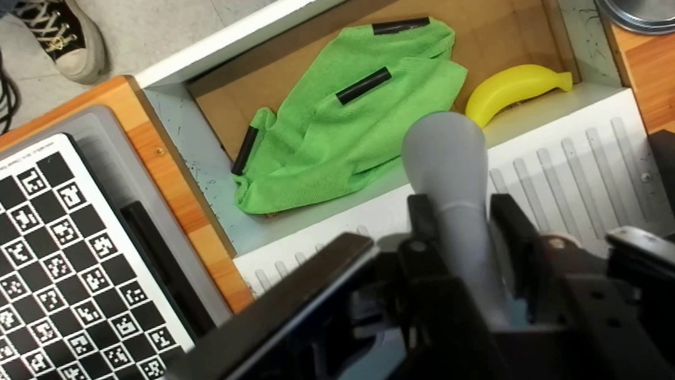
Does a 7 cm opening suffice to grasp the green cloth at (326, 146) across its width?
no
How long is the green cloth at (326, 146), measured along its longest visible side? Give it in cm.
Estimated 25.2 cm.
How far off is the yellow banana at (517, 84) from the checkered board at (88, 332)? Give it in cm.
That's roughly 39.9 cm.
